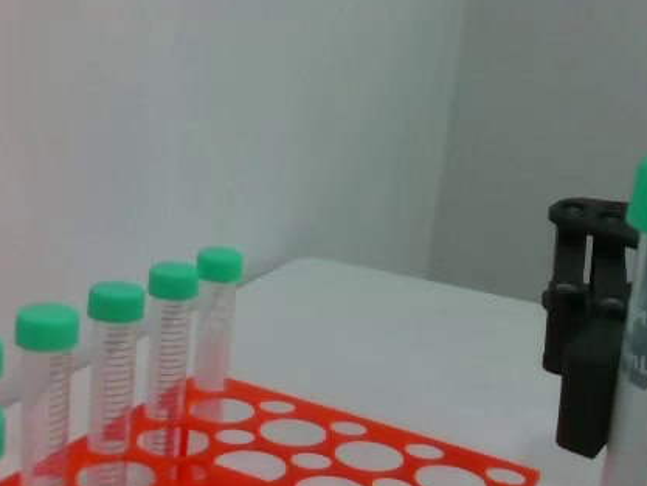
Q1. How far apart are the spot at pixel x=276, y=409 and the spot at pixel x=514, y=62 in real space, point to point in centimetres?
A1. roughly 79.0 centimeters

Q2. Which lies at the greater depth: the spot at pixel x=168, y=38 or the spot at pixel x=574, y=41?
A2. the spot at pixel x=574, y=41

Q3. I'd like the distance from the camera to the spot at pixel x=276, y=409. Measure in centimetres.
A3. roughly 41.5 centimeters

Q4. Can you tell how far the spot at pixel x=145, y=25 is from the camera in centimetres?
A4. roughly 54.7 centimeters

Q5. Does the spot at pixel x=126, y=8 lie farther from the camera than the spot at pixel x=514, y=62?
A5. nope

